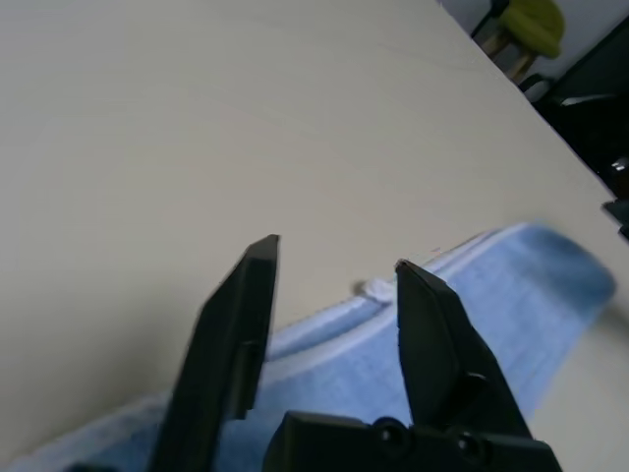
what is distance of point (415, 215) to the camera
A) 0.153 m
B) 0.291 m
B
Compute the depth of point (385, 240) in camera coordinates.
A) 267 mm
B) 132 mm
A
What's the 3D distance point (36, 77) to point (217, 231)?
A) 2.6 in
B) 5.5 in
B
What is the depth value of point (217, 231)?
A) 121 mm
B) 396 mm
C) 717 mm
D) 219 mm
D
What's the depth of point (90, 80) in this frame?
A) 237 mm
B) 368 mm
A
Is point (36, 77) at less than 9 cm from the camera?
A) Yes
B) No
B
